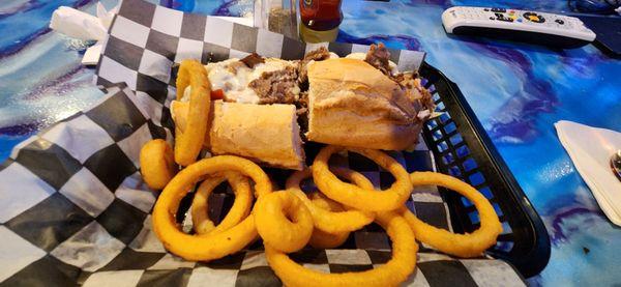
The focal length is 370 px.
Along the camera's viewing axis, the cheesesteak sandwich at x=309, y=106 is 0.286m out.
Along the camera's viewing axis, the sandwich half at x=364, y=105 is 0.269m out.
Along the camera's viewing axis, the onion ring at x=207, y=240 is 0.223m out.
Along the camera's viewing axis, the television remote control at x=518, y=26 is 0.456m out.
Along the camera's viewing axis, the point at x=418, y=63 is 0.356m out.
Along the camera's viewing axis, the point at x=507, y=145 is 0.340m out.
